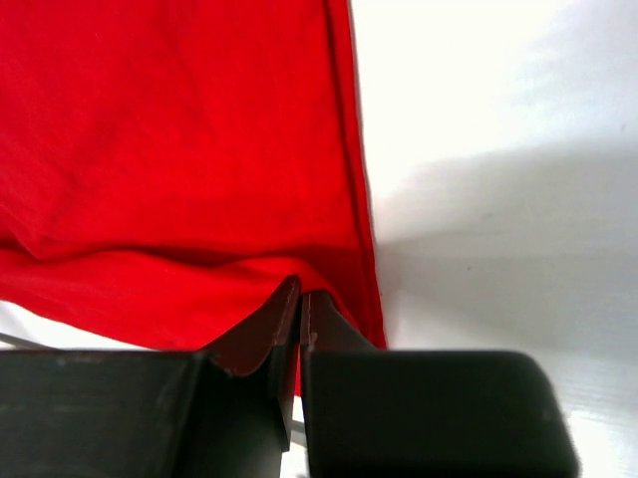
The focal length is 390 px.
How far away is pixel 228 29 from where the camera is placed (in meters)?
0.12

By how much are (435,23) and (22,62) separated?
0.575ft

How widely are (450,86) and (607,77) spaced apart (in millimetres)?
35

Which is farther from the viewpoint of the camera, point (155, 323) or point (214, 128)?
point (155, 323)

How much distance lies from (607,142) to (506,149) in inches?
0.90

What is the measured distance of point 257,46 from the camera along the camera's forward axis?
4.53 inches

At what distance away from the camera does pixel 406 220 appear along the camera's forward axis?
137 millimetres

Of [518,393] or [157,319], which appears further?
[157,319]

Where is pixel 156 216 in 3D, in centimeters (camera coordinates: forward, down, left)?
(19.8, -1.4, 8.3)

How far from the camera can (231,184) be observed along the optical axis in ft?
0.52

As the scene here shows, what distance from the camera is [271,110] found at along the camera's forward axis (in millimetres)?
127

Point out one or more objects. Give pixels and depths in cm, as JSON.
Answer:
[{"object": "cloth", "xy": [180, 139], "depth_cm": 15.6}]

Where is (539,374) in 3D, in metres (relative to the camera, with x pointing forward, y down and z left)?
(0.035, 0.012, -0.020)

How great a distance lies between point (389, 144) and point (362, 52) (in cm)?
2.8

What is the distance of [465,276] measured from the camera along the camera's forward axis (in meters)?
0.14

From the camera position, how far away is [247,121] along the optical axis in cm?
13.5

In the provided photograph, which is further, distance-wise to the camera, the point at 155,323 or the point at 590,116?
the point at 155,323

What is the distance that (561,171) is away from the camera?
0.10 m
